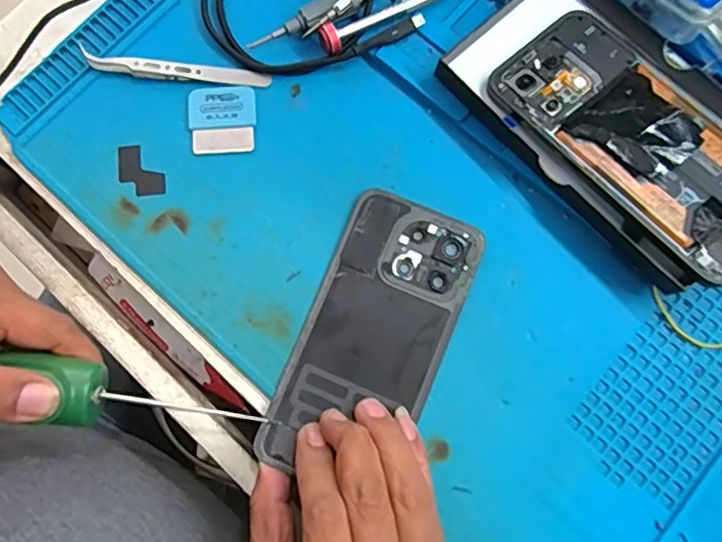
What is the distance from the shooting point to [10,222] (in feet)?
1.12

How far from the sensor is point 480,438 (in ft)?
1.03

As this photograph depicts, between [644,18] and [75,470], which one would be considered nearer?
[75,470]

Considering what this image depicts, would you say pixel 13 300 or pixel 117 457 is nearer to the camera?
pixel 13 300

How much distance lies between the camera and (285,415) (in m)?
0.31

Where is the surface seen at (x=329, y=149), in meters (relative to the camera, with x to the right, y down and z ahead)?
(-0.019, -0.072, 0.339)

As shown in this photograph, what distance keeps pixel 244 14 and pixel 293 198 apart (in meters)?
0.12

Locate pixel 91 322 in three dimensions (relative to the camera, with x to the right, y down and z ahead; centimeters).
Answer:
(-15.9, 3.0, 33.3)

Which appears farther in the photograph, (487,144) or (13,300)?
(487,144)

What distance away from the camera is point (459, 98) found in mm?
339

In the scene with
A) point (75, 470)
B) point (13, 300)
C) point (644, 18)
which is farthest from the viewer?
point (644, 18)

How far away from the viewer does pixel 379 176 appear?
1.103 ft

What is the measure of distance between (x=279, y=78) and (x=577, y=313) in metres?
0.22

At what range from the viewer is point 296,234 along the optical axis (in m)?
0.33

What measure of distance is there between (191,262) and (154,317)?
0.194 feet

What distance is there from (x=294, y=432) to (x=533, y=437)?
0.411 ft

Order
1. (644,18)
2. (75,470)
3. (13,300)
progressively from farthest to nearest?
(644,18)
(75,470)
(13,300)

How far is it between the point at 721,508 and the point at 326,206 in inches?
10.06

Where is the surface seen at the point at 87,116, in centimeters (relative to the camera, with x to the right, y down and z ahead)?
(-16.3, -9.2, 33.2)

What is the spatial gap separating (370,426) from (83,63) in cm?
27.1

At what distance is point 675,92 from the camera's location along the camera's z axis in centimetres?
32.9

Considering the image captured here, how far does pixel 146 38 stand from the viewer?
0.34 m

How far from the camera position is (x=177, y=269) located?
320 millimetres
